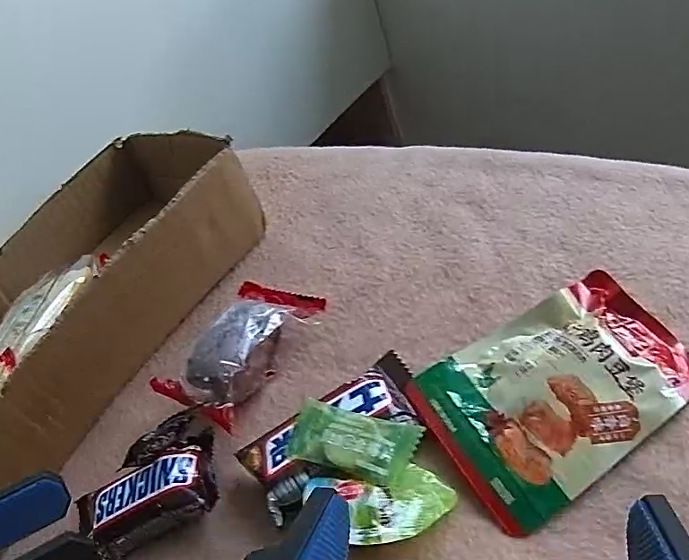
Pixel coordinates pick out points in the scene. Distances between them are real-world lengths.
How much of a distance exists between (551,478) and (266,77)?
581 millimetres

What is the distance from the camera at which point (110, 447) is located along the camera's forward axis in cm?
25.9

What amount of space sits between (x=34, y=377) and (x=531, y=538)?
0.23 metres

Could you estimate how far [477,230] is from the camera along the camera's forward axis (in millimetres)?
278

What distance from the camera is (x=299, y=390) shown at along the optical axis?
0.24m

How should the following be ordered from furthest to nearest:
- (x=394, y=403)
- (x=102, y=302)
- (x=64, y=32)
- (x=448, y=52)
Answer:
(x=448, y=52)
(x=64, y=32)
(x=102, y=302)
(x=394, y=403)

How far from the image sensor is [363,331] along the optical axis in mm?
254

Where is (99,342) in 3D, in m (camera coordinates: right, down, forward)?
(-0.129, 0.027, 0.266)

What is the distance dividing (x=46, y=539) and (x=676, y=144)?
81.5 centimetres

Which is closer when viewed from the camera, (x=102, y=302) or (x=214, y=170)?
(x=102, y=302)

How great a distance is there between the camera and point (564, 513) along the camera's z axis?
6.38 inches

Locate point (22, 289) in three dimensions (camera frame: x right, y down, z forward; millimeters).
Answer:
(-251, -2, 374)

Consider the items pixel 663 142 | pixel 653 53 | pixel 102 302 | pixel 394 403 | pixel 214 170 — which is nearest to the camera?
pixel 394 403

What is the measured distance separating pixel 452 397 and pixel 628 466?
7.2 cm

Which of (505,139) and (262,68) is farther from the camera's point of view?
(505,139)

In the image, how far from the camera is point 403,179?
33.1 cm

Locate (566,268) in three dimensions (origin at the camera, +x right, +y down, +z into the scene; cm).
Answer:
(10.1, -0.7, 23.9)

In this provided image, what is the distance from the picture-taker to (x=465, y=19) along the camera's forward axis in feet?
2.34

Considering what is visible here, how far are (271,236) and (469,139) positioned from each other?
0.60 meters

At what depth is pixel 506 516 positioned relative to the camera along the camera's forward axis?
0.17m

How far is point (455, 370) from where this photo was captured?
8.36 inches

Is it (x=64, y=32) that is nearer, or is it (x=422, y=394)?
(x=422, y=394)

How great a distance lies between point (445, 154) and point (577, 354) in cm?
18.6
